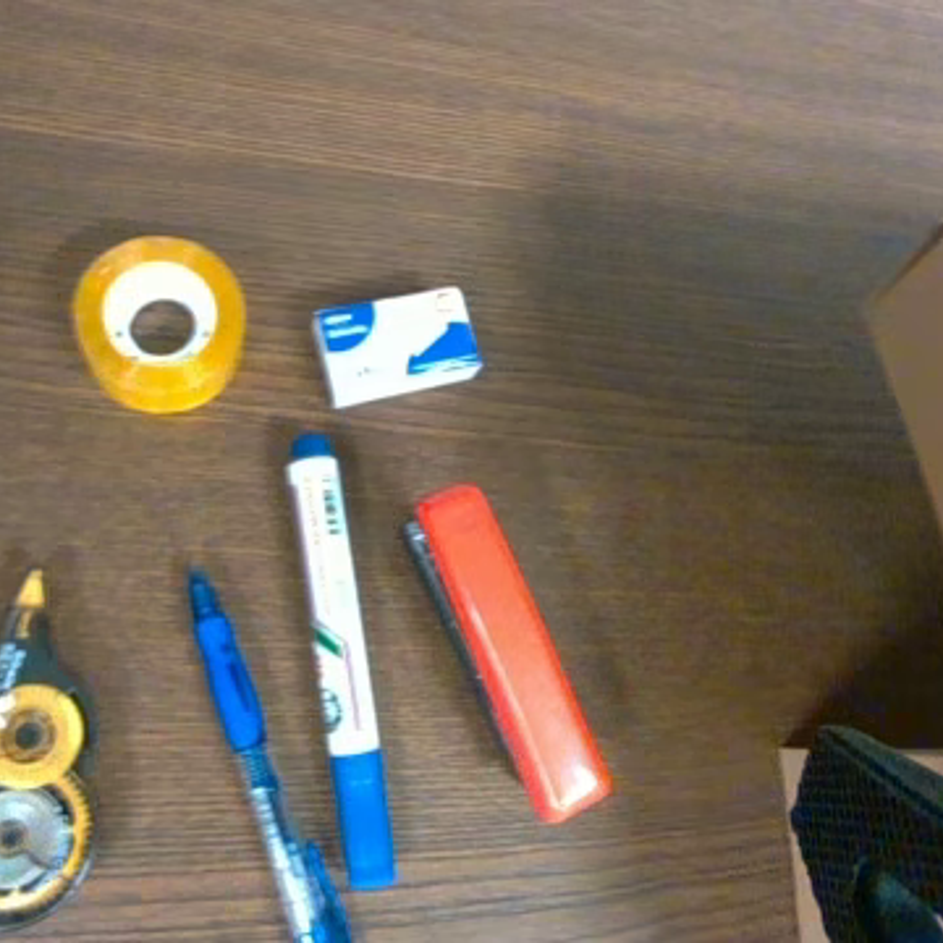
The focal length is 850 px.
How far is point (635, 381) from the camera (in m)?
0.323
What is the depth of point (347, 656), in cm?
26.2
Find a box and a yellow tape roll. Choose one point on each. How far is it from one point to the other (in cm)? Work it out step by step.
Box: at (396, 341), depth ≈ 29.1 cm
Yellow tape roll: at (150, 271), depth ≈ 28.0 cm
Gap in the image plane ≈ 8.4 cm
Depth gap = 29.1 - 28.0 = 1.1 cm
Straight-line distance = √(gap in the image plane² + depth gap²) = √(8.4² + 1.1²) = 8.5 cm
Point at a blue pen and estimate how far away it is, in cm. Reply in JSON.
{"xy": [297, 881], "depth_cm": 25.1}
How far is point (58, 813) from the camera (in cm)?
24.2
